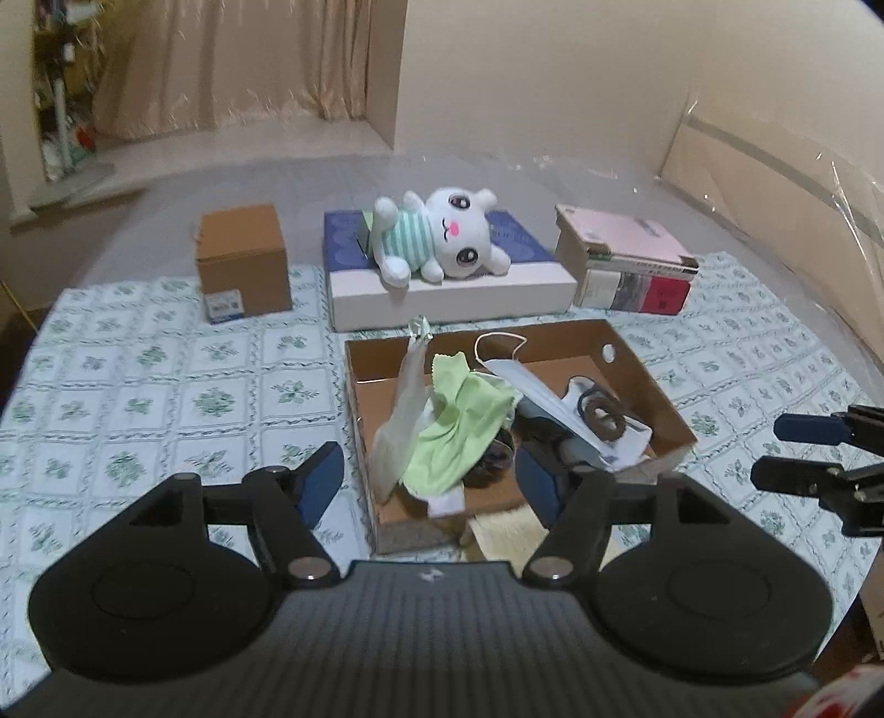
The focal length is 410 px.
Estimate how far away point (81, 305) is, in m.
0.491
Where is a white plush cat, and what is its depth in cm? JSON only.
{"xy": [440, 238], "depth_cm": 50.8}
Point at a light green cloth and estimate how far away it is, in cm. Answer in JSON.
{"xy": [471, 407], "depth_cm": 37.1}
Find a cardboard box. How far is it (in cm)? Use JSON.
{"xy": [241, 248], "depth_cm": 48.3}
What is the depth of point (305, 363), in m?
0.480
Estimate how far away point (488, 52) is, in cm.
106.9
